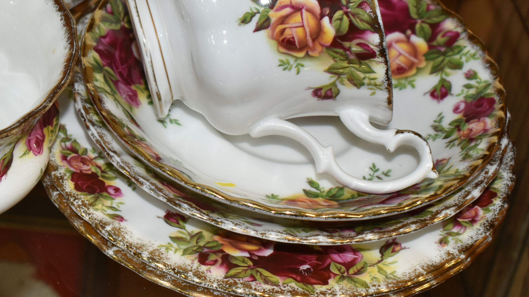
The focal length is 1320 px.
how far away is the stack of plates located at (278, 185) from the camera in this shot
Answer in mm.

444 millimetres.

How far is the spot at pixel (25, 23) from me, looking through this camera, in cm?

44.3 centimetres.

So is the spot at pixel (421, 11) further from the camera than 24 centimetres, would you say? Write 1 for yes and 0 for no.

1

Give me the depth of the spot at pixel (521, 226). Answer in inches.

18.0 inches.

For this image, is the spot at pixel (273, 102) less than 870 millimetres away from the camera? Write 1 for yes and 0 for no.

1

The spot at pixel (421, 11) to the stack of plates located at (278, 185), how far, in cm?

9.7 centimetres.

